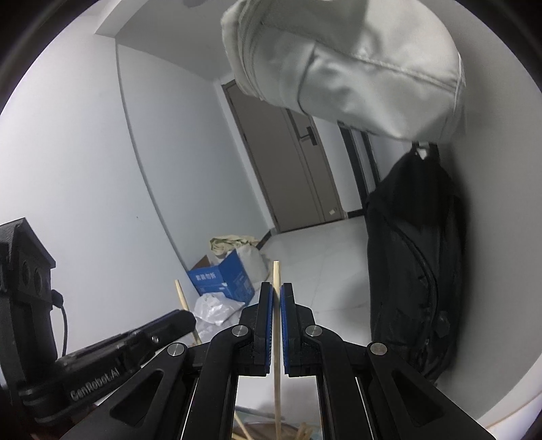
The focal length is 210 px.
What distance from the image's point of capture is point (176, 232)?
1285mm

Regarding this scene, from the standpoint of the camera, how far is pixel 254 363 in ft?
0.22

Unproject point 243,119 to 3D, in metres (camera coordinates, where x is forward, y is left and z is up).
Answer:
(2.139, 0.394, 1.336)

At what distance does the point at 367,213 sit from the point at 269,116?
7.006ft

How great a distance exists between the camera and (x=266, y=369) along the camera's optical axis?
0.226 ft

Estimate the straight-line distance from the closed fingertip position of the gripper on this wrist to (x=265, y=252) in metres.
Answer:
2.06

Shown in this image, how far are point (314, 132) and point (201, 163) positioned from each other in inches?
46.73

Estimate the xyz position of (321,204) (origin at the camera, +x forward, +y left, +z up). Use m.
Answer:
(2.304, -0.489, 0.345)

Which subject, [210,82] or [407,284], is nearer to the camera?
[407,284]

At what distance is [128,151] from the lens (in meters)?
0.98

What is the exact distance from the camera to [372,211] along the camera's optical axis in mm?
302

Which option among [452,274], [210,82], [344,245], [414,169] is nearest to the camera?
[452,274]

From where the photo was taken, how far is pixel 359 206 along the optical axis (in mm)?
2166

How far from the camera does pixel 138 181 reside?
1.04 metres

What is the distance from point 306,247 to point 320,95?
1835 mm

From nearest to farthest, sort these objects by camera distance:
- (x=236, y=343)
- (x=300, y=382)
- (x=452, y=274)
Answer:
(x=236, y=343)
(x=452, y=274)
(x=300, y=382)

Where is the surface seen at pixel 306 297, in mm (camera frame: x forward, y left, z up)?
(1251, -175, -389)

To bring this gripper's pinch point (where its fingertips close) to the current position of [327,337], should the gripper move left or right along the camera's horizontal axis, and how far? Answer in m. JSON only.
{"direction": "right", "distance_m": 0.020}

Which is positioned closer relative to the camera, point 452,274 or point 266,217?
point 452,274

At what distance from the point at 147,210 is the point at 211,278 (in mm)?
579

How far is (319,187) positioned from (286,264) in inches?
38.55

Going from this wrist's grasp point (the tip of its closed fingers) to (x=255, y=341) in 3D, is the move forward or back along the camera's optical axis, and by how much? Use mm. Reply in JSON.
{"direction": "back", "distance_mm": 52}

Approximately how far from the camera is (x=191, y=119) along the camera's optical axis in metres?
1.59

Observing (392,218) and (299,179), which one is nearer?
(392,218)

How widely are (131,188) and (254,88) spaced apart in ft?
3.83

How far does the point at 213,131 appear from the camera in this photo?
1879 mm

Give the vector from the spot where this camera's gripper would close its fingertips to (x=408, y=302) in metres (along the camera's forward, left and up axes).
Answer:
(0.072, -0.152, -0.042)
